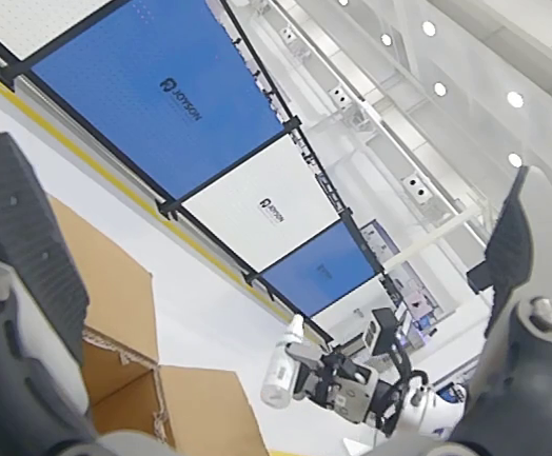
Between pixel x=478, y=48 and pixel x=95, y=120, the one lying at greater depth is pixel x=478, y=48.
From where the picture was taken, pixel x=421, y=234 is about 7.99 m away.
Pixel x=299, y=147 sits 3.74 m from the camera.
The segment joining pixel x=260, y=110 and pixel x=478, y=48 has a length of 5.40 m.
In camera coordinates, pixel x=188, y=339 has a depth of 2.87 m.
